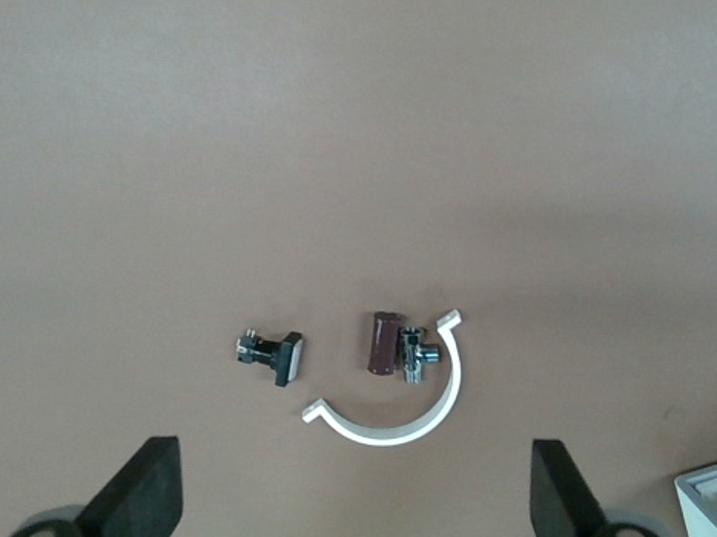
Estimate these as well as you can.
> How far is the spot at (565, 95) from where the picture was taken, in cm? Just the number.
57.7
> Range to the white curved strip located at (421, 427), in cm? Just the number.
64.2
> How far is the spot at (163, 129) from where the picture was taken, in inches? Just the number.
23.5
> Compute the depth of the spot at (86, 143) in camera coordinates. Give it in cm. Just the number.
60.3
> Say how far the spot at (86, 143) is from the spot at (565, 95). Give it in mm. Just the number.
481
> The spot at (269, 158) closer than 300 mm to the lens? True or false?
False.
